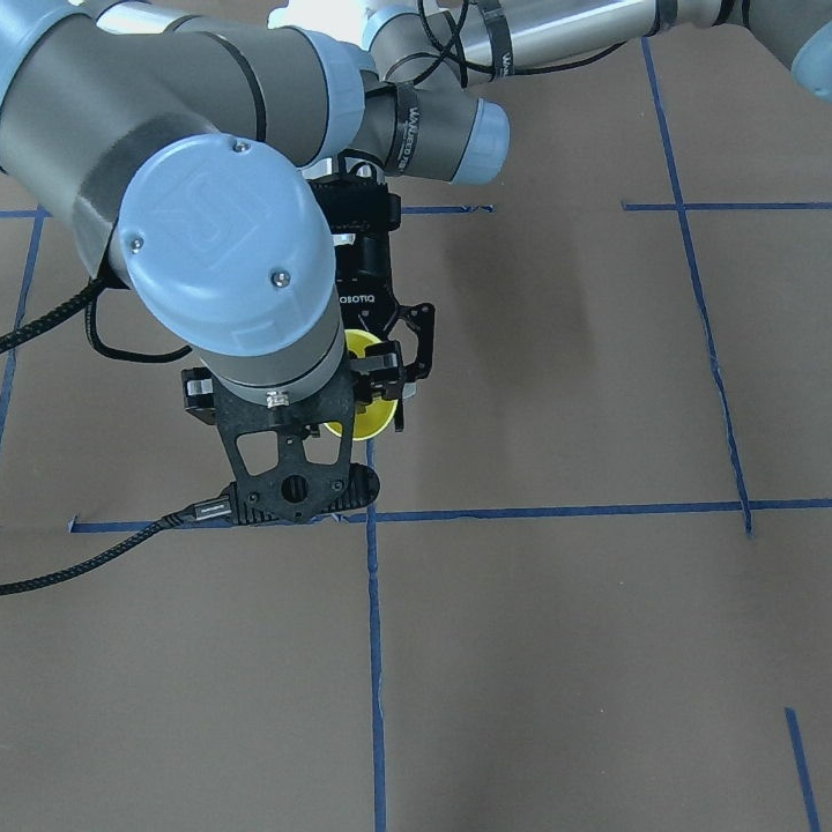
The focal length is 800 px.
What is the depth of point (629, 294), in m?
0.965
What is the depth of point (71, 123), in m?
0.318
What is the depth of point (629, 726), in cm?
76.0
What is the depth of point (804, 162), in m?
1.064
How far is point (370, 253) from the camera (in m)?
0.645
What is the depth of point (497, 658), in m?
0.782
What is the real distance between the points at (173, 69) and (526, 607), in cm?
60.7
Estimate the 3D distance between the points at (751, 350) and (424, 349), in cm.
47.8
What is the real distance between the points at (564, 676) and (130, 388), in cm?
55.3
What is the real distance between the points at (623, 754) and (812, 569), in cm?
28.3
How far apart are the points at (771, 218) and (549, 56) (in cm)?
40.0
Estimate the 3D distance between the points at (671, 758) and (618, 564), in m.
0.188
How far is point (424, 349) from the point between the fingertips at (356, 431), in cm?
8.7
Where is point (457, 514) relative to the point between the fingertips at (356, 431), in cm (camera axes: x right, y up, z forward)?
8.9, -9.0, 19.1
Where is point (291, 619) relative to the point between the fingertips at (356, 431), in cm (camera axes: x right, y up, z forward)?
-7.6, -18.7, 13.7
